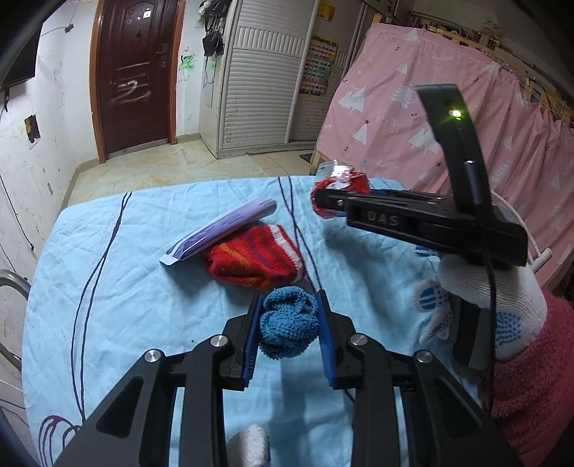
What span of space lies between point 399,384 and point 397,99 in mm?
1588

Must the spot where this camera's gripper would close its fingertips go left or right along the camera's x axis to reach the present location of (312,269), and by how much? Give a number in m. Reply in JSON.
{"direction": "right", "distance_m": 0.023}

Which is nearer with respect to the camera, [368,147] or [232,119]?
[368,147]

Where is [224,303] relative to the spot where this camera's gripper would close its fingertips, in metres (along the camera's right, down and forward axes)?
(-0.049, 0.010, 0.030)

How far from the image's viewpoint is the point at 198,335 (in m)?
0.138

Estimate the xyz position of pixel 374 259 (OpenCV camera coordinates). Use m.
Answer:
(0.094, 0.016, 0.226)

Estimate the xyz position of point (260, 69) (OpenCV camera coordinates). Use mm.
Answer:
(-229, -1451, 1396)

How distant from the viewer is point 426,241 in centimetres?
10.7

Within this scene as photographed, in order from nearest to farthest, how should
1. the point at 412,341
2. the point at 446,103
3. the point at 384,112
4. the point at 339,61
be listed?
the point at 446,103 < the point at 412,341 < the point at 384,112 < the point at 339,61

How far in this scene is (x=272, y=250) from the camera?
0.174 m

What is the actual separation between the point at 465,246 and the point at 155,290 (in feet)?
0.719

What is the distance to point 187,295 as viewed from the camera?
0.517 ft

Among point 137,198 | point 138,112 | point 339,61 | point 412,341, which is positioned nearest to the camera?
point 412,341

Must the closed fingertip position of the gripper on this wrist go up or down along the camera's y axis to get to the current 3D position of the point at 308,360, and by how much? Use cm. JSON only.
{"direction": "down", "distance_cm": 4.7}

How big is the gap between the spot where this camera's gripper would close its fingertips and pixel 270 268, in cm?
3.5

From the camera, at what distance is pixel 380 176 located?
134.9 cm

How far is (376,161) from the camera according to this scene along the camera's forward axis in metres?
1.338

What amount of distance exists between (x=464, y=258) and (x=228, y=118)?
195.0 centimetres

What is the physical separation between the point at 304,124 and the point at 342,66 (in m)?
0.841

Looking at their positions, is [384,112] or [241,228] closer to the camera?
[241,228]

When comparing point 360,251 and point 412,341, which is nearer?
point 412,341

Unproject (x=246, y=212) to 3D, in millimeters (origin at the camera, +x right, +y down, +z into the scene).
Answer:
(-38, -29, 195)

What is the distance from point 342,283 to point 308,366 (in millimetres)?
84

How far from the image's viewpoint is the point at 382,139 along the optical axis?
1255mm

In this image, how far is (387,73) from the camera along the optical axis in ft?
3.457

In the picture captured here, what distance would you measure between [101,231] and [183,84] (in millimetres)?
2259

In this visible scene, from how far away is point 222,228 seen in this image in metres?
0.177
